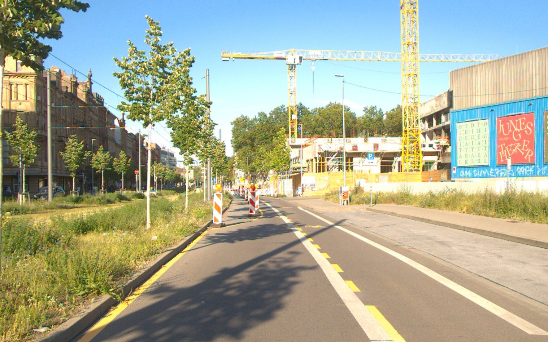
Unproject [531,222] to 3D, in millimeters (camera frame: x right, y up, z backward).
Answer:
(8361, -1608, -18591)

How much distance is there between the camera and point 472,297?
26.7 feet

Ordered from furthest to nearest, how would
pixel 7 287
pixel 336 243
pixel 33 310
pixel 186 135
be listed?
pixel 186 135
pixel 336 243
pixel 7 287
pixel 33 310

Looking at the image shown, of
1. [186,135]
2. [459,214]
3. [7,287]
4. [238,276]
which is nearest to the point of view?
[7,287]

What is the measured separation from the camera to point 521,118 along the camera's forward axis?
52.0 metres

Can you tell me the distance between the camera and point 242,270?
415 inches

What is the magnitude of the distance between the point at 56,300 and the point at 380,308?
395 cm

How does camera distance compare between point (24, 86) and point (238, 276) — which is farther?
point (24, 86)

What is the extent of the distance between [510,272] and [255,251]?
571 centimetres

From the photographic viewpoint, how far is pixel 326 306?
7.50 m

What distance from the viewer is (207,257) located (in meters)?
12.2

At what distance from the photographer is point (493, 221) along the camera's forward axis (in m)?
20.2

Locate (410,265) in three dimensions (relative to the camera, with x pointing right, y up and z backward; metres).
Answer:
(2.64, -1.76, -11.18)

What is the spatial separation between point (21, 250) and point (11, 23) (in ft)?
14.4

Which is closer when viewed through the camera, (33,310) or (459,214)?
(33,310)

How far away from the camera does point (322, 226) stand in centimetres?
2267

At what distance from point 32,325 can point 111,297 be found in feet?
5.69

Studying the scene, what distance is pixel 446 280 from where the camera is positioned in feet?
31.4

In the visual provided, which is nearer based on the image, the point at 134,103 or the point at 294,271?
the point at 294,271

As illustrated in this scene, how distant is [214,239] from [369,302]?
352 inches

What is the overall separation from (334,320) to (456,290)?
2738mm

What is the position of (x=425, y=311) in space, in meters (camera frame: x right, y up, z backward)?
(1.89, -1.68, -7.21)

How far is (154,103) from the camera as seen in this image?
59.4 ft
